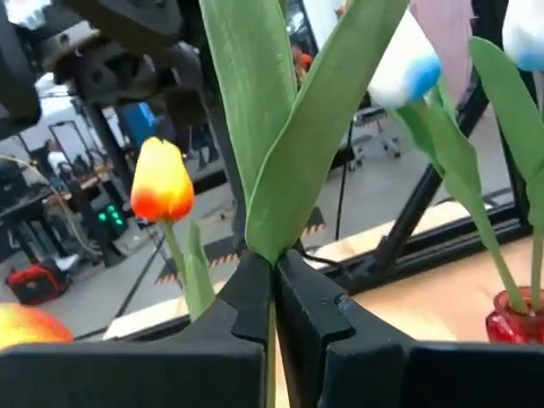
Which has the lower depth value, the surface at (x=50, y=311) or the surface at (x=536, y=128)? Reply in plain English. That would be the surface at (x=536, y=128).
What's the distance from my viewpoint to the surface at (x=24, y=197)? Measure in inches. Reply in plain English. It's about 151.6 in away.
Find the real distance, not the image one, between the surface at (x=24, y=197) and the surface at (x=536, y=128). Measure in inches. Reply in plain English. About 183.9 in, straight-line.
